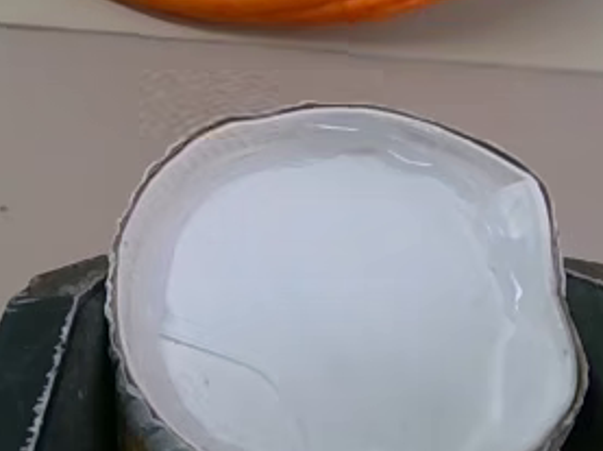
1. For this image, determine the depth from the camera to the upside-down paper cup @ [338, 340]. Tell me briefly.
I'd say 8 cm.
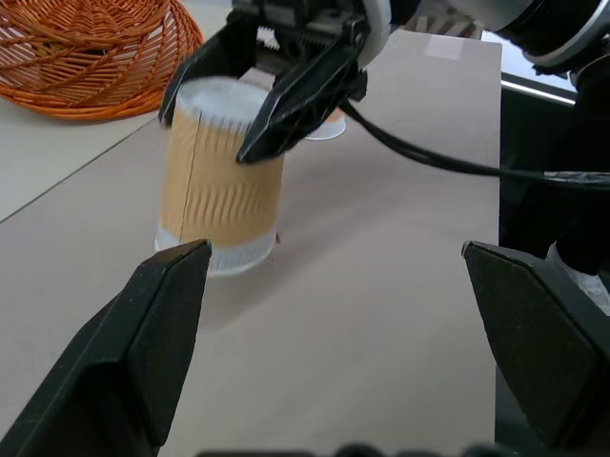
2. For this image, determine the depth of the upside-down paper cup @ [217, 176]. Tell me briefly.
I'd say 18 cm.
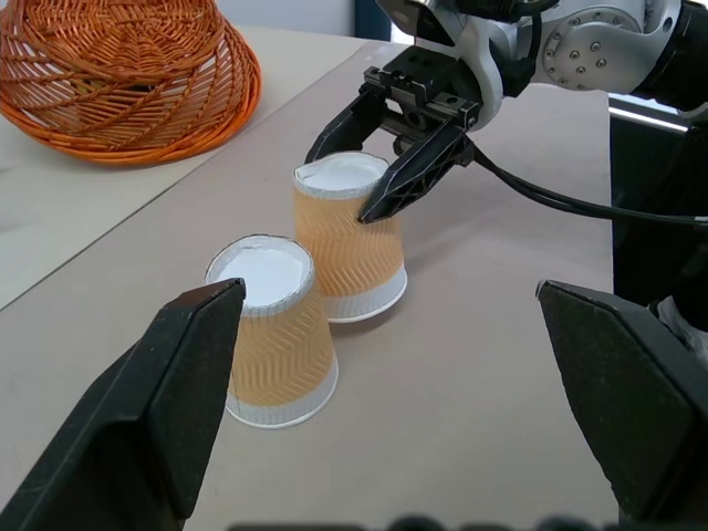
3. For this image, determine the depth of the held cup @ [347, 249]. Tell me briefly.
I'd say 24 cm.
